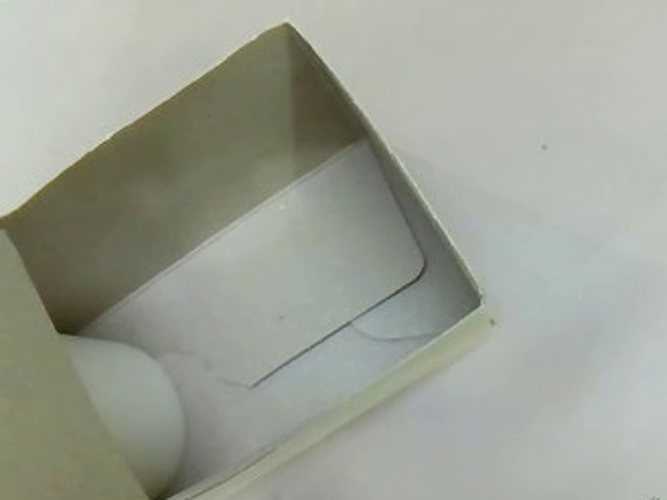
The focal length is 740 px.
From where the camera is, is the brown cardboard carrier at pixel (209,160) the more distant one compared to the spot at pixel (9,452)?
yes
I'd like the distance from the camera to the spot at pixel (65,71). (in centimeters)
Somewhere near 30.3 centimeters.
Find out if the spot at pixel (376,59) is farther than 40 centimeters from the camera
no
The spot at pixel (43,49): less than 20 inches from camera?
yes
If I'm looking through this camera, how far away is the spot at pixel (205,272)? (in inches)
I'd estimate 10.5 inches.
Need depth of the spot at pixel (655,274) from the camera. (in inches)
Depth: 8.9 inches.
